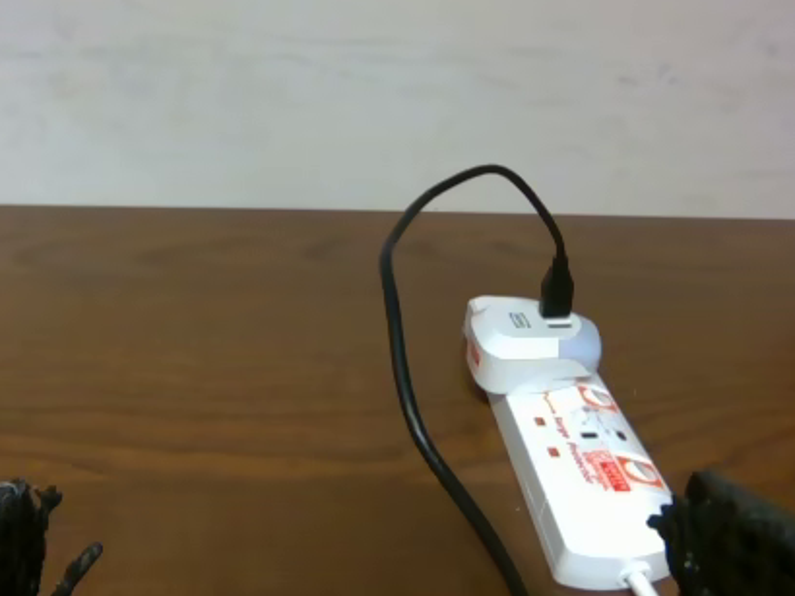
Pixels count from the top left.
Planning a pinch grasp: is the white adapter at pixel 586,470 narrower than the 100 millimetres finger gap? Yes.
At what distance from the camera does the white adapter at pixel 586,470 appear? In mm, please. Roughly is fine. Spell it out. Two hundred ninety-one millimetres.
